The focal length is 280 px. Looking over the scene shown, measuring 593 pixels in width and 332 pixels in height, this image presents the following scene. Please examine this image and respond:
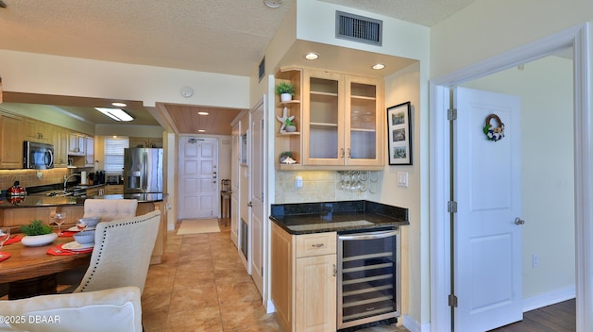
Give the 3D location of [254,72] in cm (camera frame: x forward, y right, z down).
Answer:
(317, -48, -108)

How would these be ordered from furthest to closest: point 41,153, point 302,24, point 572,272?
point 41,153, point 572,272, point 302,24

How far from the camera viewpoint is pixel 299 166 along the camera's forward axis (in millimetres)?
2346

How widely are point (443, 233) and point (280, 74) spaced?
6.17ft

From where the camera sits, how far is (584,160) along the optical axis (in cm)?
130

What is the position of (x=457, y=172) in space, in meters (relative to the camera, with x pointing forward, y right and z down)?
(2.16, 1.26, 0.05)

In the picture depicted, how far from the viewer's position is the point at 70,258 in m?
1.78

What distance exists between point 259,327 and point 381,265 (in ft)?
3.80

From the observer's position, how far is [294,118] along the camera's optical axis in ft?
8.04

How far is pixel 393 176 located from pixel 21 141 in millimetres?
5263

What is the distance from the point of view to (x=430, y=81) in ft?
7.30

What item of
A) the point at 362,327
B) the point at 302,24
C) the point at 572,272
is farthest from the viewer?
the point at 572,272

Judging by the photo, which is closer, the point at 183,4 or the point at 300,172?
the point at 183,4

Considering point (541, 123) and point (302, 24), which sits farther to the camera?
point (541, 123)

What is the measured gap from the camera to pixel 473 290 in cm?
219

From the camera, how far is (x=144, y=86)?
10.1 ft

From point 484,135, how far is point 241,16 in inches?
84.4

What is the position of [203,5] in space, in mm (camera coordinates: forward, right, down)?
(1930, -647, -1121)

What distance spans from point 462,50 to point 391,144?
35.2 inches

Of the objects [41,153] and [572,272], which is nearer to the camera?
[572,272]

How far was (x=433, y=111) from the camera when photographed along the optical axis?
2.18 meters

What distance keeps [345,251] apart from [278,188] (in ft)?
2.74

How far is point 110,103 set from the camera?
10.5 feet
